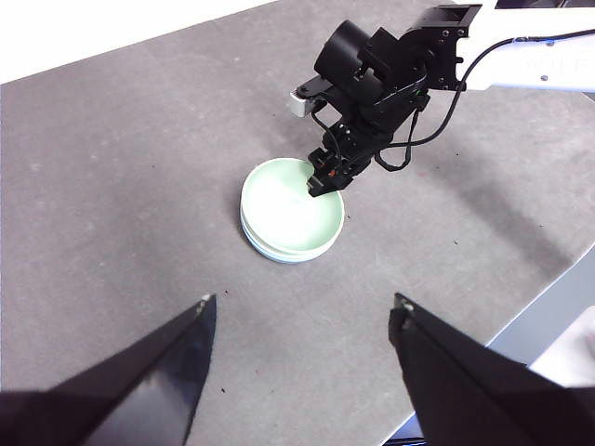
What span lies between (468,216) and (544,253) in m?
0.12

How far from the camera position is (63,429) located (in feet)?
0.20

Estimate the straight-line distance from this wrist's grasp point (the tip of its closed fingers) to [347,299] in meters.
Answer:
0.45

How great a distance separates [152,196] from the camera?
2.054ft

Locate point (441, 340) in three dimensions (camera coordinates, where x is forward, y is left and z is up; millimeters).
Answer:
(98, -32, -27)

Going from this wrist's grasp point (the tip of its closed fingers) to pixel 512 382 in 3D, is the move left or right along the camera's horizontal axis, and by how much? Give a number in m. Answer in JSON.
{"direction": "right", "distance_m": 0.039}

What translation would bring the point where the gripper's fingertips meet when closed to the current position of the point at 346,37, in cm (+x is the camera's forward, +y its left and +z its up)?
(28.4, -4.1, 21.0)

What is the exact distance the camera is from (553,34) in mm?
358

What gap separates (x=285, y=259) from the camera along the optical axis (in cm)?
56.3

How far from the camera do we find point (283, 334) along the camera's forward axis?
535 millimetres

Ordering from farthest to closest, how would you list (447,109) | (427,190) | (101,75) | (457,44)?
(447,109), (101,75), (427,190), (457,44)

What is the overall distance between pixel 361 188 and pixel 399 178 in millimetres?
73

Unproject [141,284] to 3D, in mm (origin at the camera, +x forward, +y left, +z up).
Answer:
(548, 210, -79)

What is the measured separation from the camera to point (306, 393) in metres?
0.50

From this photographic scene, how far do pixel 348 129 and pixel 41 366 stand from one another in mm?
440

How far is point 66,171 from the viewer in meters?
0.63

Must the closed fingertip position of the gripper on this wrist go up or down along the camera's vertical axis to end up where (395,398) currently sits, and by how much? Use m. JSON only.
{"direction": "down", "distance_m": 0.183}

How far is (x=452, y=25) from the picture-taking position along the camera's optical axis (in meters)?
0.39

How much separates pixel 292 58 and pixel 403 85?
48.7cm

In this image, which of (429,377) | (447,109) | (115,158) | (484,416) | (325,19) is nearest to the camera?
(484,416)

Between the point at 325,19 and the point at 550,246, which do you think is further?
the point at 325,19

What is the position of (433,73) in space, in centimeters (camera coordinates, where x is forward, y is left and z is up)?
(41.9, -12.8, 14.8)

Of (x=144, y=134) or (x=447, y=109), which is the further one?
(x=447, y=109)

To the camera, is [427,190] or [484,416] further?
[427,190]

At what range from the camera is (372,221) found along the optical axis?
0.65 meters

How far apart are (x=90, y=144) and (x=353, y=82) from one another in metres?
0.45

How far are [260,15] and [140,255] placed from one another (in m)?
0.62
